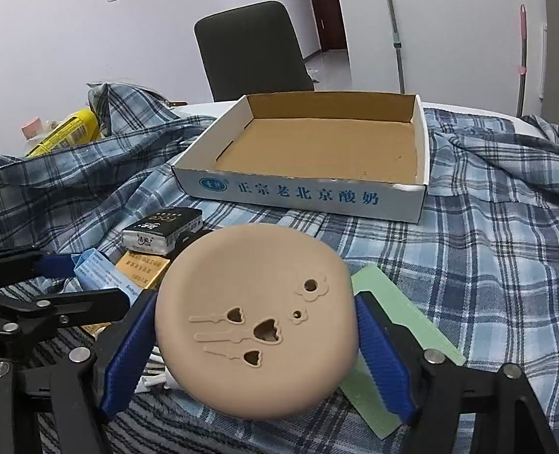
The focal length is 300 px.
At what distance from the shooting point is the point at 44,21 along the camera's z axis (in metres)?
0.936

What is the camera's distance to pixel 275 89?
3.570 feet

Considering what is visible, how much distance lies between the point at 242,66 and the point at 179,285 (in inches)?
42.79

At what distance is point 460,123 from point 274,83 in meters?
0.874

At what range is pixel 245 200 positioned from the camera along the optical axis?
286 mm

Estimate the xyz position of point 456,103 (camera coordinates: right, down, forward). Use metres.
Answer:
(0.822, -0.549, 1.127)

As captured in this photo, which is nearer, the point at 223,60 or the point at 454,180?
the point at 454,180

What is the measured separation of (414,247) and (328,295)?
0.135 meters

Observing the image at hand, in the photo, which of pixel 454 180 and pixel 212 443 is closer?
pixel 212 443

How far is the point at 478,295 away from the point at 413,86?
1317 mm

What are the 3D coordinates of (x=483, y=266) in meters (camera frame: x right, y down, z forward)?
(0.148, 0.030, 0.181)

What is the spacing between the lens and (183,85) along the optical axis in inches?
77.36

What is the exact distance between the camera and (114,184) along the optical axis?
35.1 centimetres

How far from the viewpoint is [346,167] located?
302mm

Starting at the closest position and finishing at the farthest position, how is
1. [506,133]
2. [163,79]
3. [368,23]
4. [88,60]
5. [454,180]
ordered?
[454,180] → [506,133] → [368,23] → [88,60] → [163,79]

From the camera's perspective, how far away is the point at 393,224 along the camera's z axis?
23.9cm

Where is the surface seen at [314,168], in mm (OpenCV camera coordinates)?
(36, -61, 310)

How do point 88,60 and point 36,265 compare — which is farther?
point 88,60

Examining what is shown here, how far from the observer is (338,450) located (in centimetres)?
11.6

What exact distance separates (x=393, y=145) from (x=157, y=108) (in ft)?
1.045

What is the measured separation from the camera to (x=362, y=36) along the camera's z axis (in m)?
1.134

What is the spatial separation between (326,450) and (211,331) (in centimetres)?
9.1

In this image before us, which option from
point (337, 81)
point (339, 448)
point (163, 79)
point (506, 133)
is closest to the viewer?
point (339, 448)
